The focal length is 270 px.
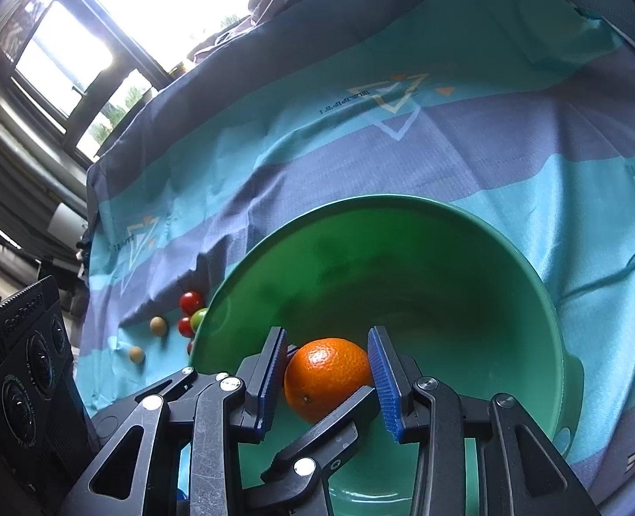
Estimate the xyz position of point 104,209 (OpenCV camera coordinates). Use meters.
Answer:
(-0.570, -0.132, 0.544)

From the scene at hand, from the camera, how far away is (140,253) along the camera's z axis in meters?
0.486

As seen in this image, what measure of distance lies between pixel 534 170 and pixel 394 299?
0.186 meters

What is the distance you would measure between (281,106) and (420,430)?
0.508 m

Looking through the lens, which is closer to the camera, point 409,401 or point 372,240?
point 409,401

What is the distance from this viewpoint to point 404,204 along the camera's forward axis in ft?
0.462

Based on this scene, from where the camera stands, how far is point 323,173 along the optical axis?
306mm

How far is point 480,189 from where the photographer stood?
20.1cm

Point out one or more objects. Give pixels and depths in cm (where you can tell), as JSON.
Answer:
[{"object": "green bowl", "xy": [450, 252], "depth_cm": 14.0}, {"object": "window", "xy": [111, 31]}]

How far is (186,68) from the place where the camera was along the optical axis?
93.6 cm

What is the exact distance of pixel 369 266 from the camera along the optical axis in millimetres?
197

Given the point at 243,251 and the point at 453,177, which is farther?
the point at 243,251

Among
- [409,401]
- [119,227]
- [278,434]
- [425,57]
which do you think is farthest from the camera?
[119,227]

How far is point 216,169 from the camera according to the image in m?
0.450

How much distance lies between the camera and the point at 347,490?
5.08 inches

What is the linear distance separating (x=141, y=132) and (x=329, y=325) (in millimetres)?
627

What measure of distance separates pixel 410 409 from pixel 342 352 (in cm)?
4.5

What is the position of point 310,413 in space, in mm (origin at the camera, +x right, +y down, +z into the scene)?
(-4, 69, 106)
